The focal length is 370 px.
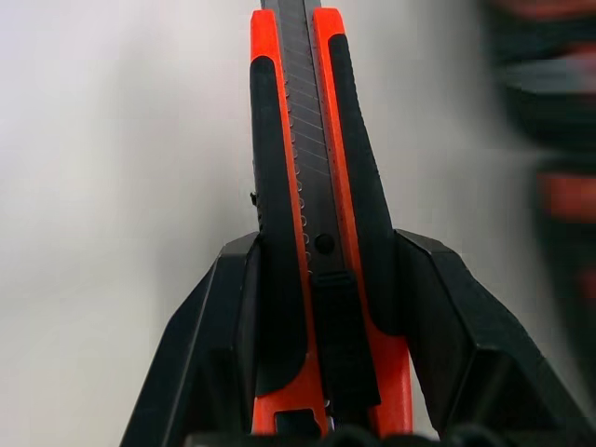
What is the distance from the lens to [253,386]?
0.07m

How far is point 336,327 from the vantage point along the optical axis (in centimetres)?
8.2

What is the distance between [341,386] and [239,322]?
0.03 m

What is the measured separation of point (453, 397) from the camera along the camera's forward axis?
0.06 metres

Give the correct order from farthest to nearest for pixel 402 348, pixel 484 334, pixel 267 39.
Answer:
pixel 267 39, pixel 402 348, pixel 484 334

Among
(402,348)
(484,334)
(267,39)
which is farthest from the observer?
(267,39)

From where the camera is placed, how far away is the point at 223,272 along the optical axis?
7.2cm

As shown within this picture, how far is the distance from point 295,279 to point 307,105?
0.164ft

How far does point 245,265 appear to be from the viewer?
7.4cm

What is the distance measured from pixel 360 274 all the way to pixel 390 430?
0.03 metres

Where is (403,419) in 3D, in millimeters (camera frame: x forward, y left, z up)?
(78, -23, -42)

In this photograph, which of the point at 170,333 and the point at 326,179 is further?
the point at 326,179

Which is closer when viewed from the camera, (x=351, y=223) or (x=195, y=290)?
(x=195, y=290)

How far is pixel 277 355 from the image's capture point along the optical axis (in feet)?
0.27

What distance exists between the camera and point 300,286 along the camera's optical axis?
0.09 metres

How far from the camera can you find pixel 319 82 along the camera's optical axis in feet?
0.34

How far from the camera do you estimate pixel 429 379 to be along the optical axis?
2.77 inches

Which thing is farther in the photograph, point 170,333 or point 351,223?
point 351,223

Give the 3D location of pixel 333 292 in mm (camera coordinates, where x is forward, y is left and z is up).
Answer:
(84, -9, -15)

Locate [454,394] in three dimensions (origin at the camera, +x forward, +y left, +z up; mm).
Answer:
(63, -28, -29)

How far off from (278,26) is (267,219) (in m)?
0.06
